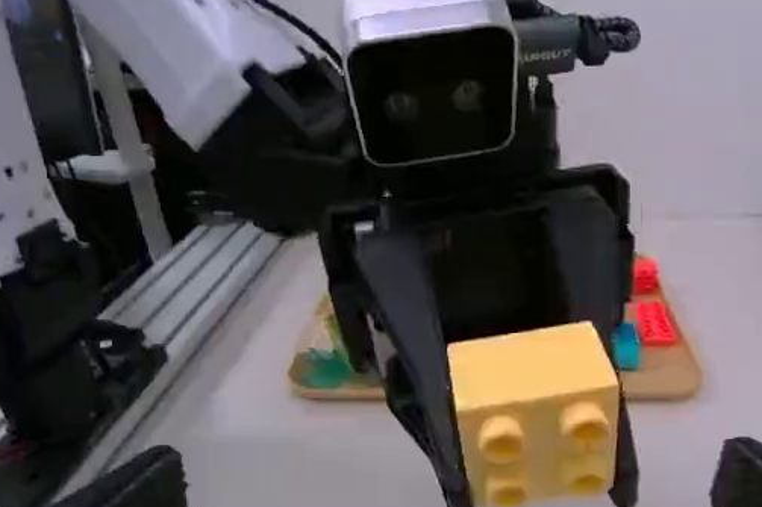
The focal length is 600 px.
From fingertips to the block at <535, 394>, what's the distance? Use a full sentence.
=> The Euclidean distance from the gripper fingertips to the block at <535, 394> is 3 cm.
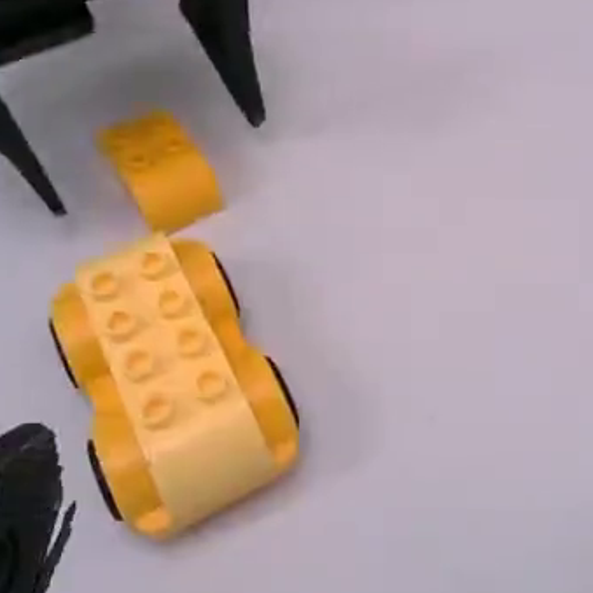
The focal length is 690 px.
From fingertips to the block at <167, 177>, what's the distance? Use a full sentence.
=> The Euclidean distance from the gripper fingertips to the block at <167, 177> is 21 cm.
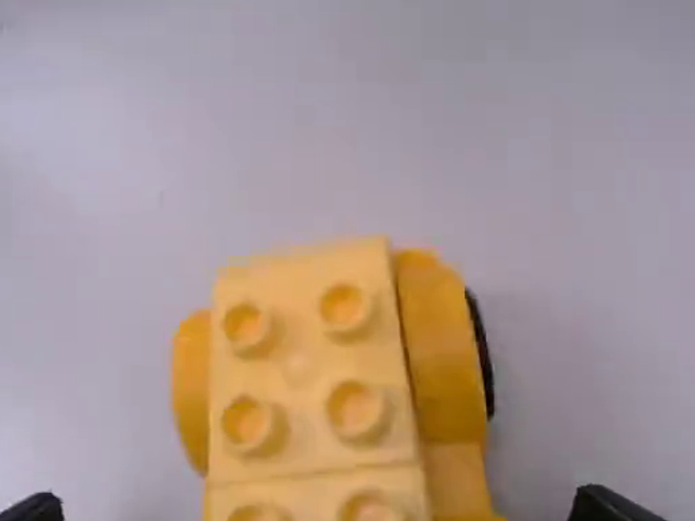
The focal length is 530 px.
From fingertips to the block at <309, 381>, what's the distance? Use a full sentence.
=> The Euclidean distance from the gripper fingertips to the block at <309, 381> is 3 cm.
